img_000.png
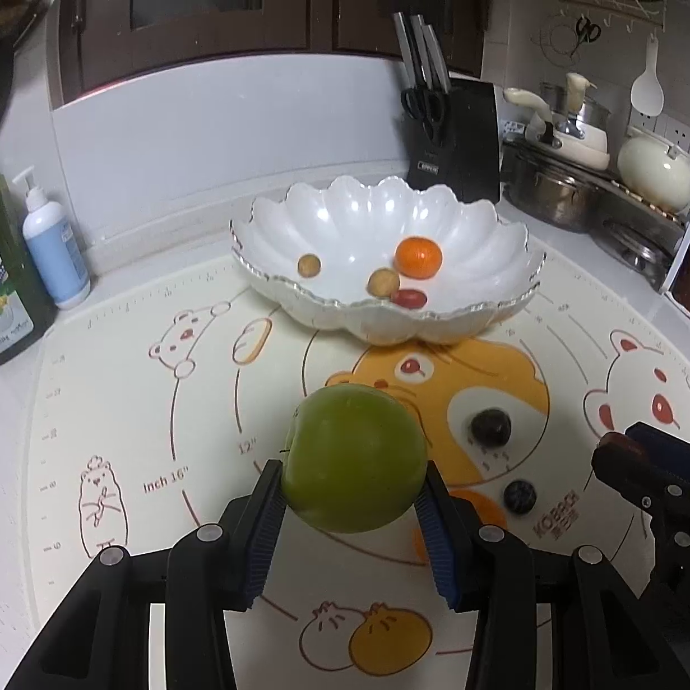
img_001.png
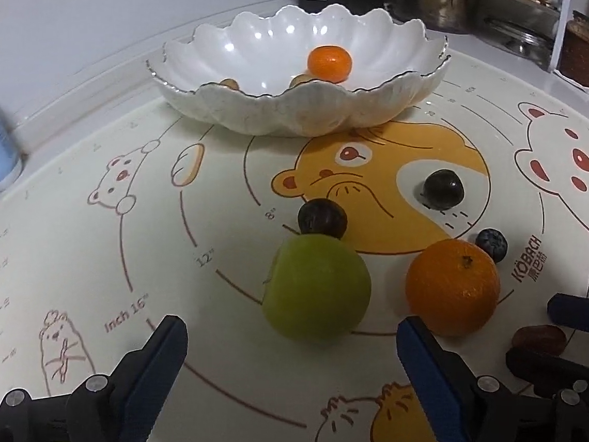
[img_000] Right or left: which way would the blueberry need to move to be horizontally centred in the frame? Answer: left
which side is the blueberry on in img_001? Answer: right
